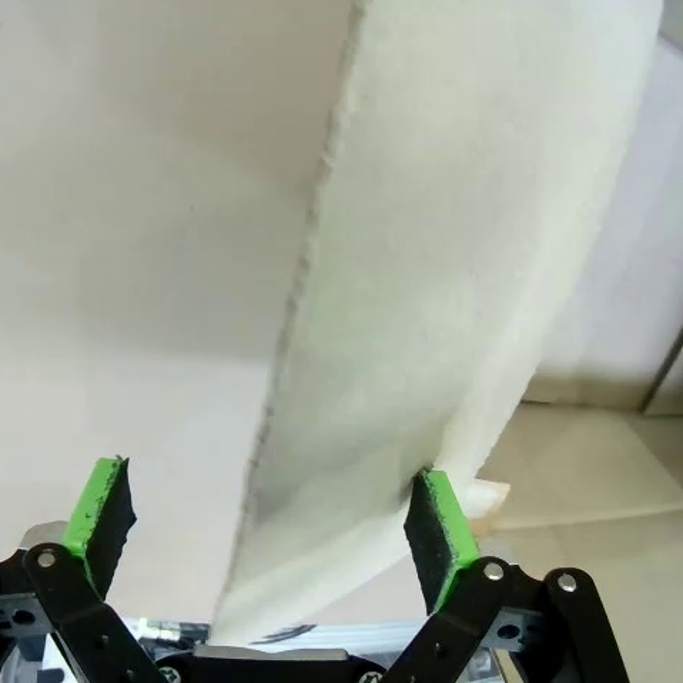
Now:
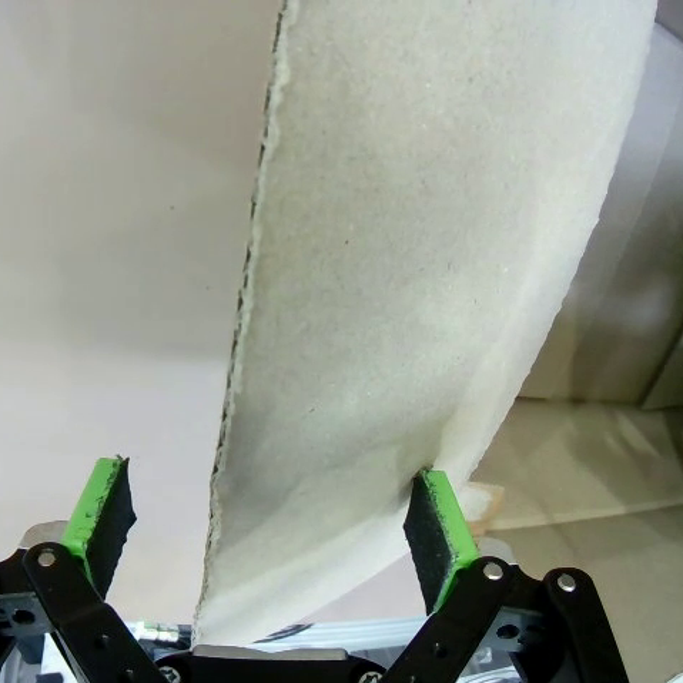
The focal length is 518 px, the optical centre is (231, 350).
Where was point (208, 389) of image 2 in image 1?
[221, 388]
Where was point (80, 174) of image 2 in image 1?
[101, 175]
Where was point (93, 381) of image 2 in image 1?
[107, 378]
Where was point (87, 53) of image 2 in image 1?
[111, 56]
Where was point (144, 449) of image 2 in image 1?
[149, 447]
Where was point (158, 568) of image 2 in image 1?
[165, 565]
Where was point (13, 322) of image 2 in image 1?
[30, 319]
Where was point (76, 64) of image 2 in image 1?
[100, 67]
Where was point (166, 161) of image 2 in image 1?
[186, 164]
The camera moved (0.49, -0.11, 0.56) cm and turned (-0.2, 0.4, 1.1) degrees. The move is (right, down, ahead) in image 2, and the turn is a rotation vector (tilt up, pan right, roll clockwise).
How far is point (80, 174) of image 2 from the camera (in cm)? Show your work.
Match in image 1: (101, 175)
Lens distortion: too large to triangulate
Depth by eye ≈ 21.4 cm
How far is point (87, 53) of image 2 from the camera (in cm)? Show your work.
Match in image 1: (111, 56)
Lens distortion: too large to triangulate
Depth by eye ≈ 18.2 cm
